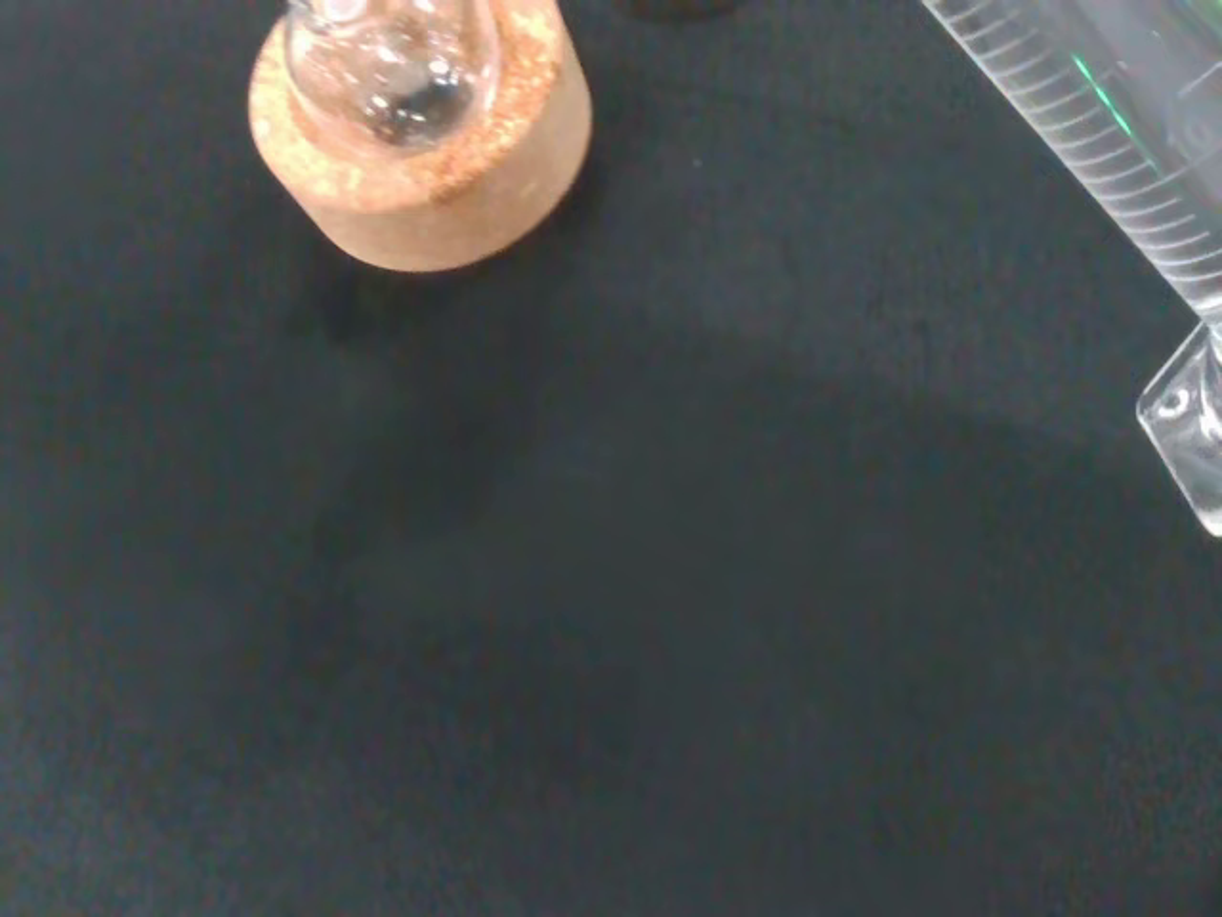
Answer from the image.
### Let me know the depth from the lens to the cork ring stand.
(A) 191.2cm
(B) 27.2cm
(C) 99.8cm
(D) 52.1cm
(B) 27.2cm

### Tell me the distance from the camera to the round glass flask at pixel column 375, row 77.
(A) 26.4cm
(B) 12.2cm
(A) 26.4cm

